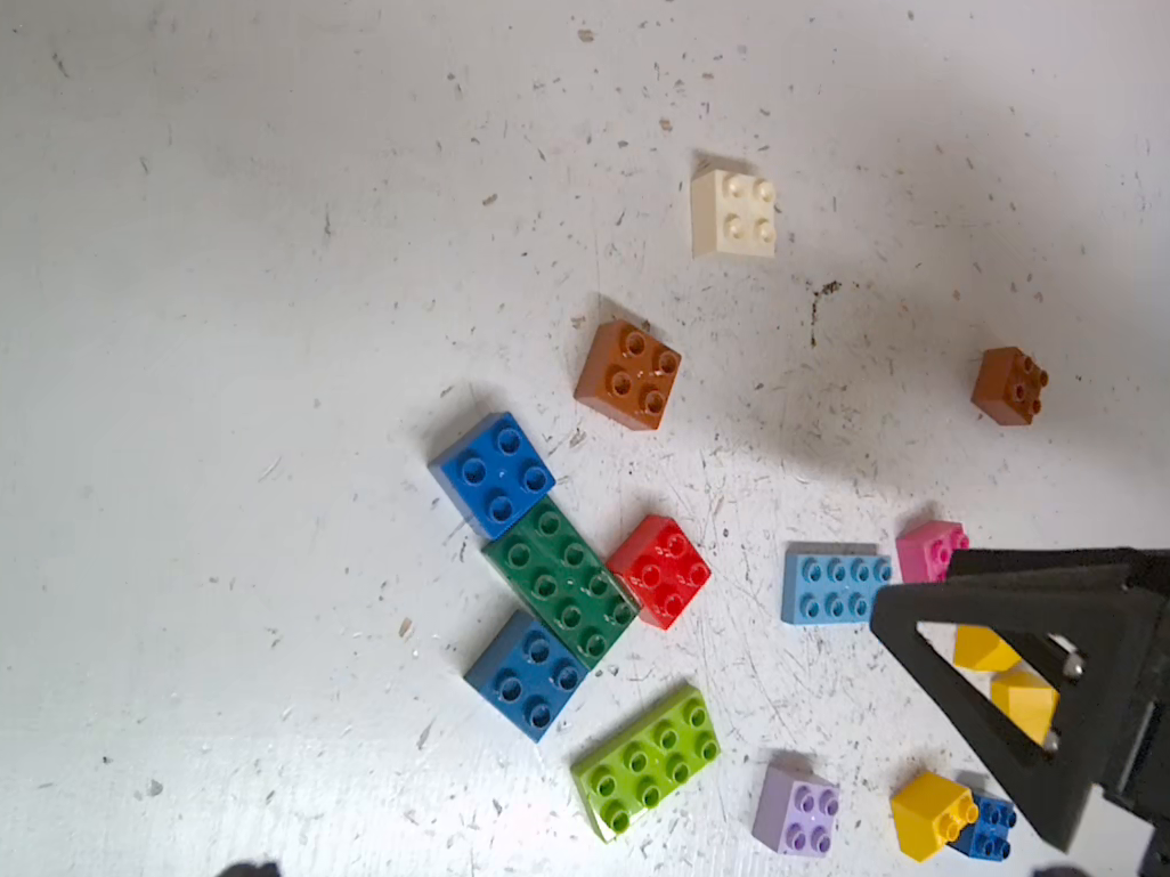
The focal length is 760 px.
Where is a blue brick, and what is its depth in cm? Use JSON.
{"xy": [495, 472], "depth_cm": 27.1}
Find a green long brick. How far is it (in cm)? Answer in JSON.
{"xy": [549, 563], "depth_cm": 29.2}
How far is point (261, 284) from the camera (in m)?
0.248
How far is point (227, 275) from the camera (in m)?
0.243
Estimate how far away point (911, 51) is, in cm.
39.9
